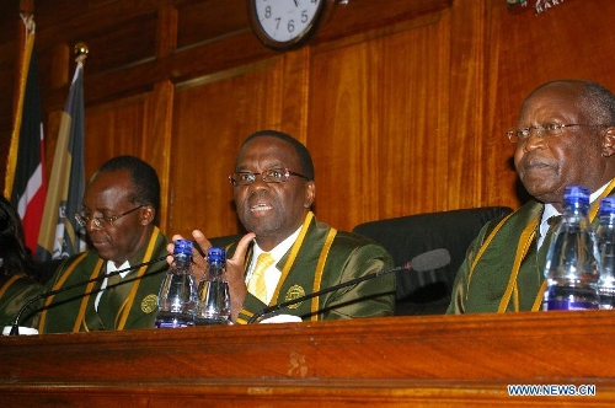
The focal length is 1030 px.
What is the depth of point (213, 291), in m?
2.565
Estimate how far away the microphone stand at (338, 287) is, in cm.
223.4
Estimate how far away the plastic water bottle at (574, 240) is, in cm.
198.7
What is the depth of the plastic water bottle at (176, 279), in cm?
258.2
